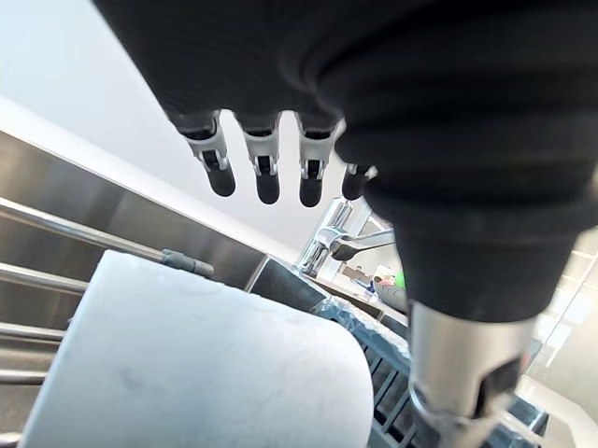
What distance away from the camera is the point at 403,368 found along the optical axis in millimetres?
262

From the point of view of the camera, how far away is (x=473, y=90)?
4.9cm

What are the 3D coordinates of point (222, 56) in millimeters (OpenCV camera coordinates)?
(-20, -41, 67)

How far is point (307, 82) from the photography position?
6.8 cm

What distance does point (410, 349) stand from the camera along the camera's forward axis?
0.252 feet

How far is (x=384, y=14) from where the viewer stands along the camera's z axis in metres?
0.051

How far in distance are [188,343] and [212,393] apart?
0.017m

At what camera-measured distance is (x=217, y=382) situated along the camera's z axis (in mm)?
91

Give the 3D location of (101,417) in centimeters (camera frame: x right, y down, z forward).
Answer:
(-5.5, 4.9, 7.4)

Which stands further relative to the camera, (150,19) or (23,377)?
(23,377)

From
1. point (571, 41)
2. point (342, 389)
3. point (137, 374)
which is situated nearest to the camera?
point (571, 41)

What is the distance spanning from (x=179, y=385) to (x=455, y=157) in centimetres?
9.4

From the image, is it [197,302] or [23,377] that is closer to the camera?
[197,302]

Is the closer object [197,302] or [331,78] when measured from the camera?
[331,78]

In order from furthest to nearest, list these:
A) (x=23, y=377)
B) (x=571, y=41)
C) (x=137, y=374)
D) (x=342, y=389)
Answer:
(x=23, y=377) > (x=342, y=389) > (x=137, y=374) > (x=571, y=41)

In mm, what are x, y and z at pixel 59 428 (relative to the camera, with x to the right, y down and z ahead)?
(-63, 50, 70)

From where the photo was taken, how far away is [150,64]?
0.072 metres

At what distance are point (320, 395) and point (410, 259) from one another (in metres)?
0.076

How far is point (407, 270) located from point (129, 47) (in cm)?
8.7

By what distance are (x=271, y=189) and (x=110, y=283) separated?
125mm

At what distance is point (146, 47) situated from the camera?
6.7 centimetres

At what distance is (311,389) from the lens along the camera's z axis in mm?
110
